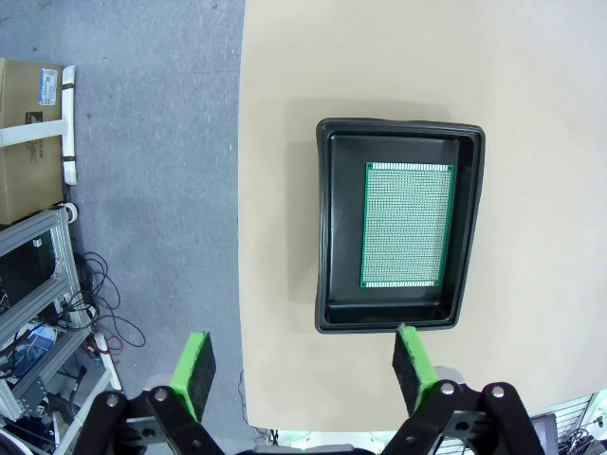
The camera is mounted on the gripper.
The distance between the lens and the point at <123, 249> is one hundred thirty centimetres.
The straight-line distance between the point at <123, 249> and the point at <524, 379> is one hundred forty-one centimetres.
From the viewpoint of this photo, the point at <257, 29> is twenty-five centimetres away.
